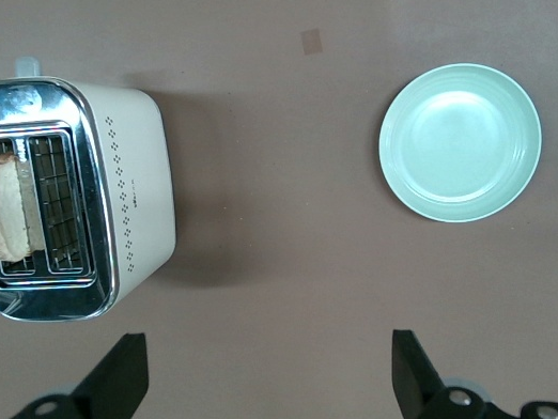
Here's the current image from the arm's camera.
### Judging by the picture, is the bread right of the gripper or left of it?
Left.

### Out of reach or not: with a 580 millimeters straight-line reach from the fingertips, is the blue plate near (460,144) out of reach?
No.

### Horizontally in the image, which side of the gripper is the toaster on?
Left.

### Using the bread as the anchor, which vertical direction in the image is the toaster? Answer up or down.
Up.

